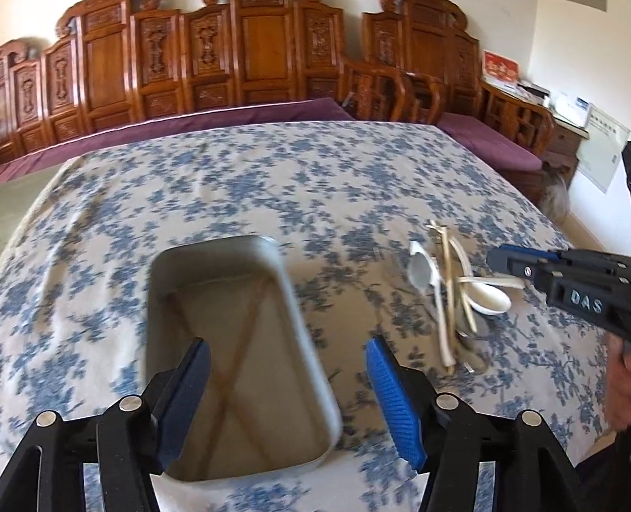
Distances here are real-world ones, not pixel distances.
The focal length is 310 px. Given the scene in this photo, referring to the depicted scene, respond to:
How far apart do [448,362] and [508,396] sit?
77 mm

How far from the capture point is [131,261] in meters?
0.33

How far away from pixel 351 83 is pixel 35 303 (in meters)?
1.30

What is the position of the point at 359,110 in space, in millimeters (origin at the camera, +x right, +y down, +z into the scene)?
(177, -563, 1098)

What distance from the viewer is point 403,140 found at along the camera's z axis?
2.181 ft

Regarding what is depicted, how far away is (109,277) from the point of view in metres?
0.30

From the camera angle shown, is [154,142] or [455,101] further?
[455,101]

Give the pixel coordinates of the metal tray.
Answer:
(310, 365)

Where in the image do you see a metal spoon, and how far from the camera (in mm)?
(421, 270), 344 mm

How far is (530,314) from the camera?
309 millimetres

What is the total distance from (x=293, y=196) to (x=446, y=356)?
29.9cm

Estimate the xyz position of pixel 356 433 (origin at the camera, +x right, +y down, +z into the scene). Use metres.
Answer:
(0.035, 0.138, 0.211)

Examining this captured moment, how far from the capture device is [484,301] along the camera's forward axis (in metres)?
0.31

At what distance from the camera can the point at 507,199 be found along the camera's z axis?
1.685ft

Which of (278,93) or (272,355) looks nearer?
(272,355)

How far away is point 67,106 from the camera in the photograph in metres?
0.93

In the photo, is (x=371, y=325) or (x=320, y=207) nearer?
(x=371, y=325)

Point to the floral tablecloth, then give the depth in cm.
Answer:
(240,184), 46.4 cm

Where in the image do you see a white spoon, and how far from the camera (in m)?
[488,297], 0.312 m

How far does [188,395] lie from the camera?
8.9cm

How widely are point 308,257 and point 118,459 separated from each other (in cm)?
31.0
